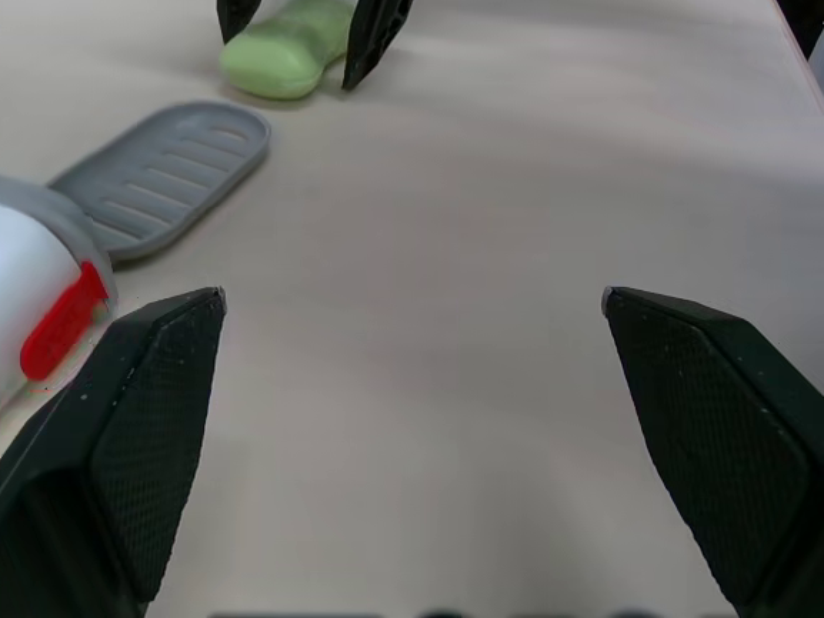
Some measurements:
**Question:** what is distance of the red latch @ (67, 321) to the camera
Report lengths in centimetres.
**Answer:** The red latch @ (67, 321) sits about 14.5 cm away.

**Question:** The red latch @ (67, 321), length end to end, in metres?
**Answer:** I'd guess 0.030 m.

